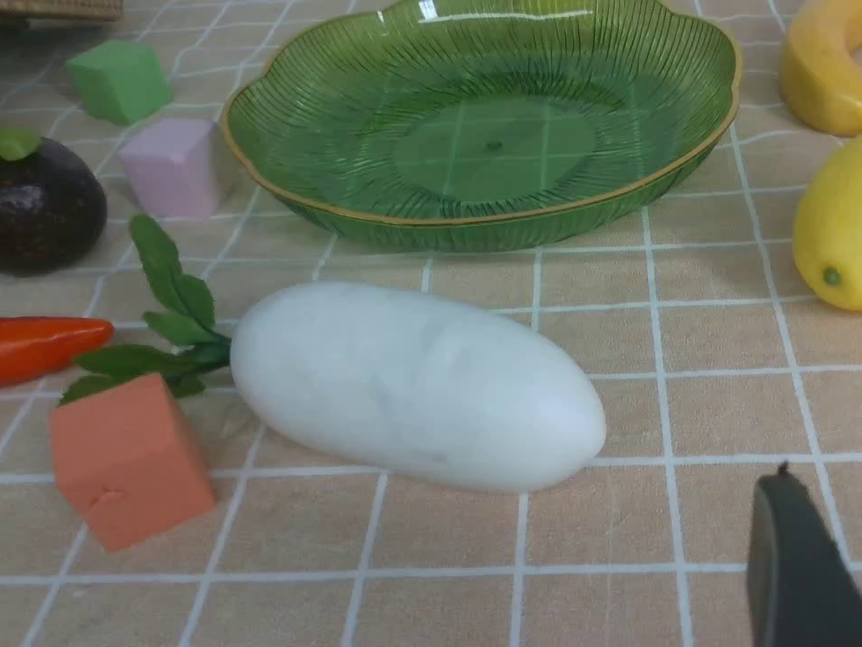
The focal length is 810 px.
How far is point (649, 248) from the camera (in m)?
0.358
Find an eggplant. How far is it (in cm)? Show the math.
Pixel: (32, 196)
Edge pixels: (33, 133), (33, 275)
Size in pixels = 275 − 133 = 142 px
Real size ≈ 6.2 cm
Depth = focal length × real size / size in pixels = 810 × 6.2 / 142 = 35.4 cm
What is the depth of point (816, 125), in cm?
42.0
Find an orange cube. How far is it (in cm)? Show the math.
Pixel: (132, 479)
Edge pixels: (97, 392), (155, 534)
Size in pixels = √((155 − 97)² + (534 − 392)²) = 153 px
Real size ≈ 4.9 cm
Depth = focal length × real size / size in pixels = 810 × 4.9 / 153 = 25.9 cm
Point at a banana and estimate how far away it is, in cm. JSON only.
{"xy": [834, 100], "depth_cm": 40.4}
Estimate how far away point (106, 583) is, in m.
0.255
